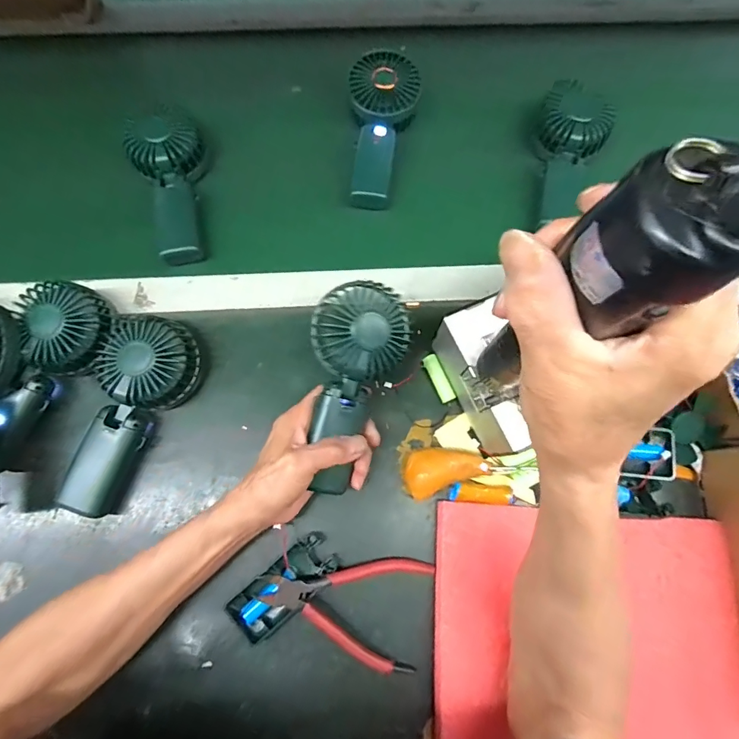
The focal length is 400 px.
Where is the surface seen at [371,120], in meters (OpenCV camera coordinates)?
(0.002, -0.280, 0.456)

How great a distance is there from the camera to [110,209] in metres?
1.169

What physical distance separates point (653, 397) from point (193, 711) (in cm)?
45.0

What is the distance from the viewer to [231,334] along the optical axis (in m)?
0.410

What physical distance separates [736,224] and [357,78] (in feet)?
1.563

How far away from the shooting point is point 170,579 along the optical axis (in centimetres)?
31.5

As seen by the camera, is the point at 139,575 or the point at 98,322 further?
the point at 98,322

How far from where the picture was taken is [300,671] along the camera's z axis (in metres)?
0.346

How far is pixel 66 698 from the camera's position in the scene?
29.9 centimetres

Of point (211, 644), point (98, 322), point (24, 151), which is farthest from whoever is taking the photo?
point (24, 151)

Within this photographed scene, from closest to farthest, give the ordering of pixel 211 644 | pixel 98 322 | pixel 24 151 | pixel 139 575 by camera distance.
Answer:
1. pixel 139 575
2. pixel 211 644
3. pixel 98 322
4. pixel 24 151

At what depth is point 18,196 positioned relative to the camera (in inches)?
37.36

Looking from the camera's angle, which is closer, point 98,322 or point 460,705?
point 460,705

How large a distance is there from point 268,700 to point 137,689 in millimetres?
108

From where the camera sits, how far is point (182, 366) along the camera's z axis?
37.3cm

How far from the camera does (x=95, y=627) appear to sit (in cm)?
30.0

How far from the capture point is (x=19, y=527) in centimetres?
36.3

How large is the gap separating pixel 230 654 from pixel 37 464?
0.827 ft

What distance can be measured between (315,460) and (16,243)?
119.1 centimetres

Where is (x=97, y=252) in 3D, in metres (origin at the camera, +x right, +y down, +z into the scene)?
(-0.827, -0.357, 1.231)

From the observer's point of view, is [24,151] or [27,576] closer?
[27,576]

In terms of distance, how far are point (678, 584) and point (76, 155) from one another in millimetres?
1373

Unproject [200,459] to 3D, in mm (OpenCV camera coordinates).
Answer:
(-162, 86, 387)
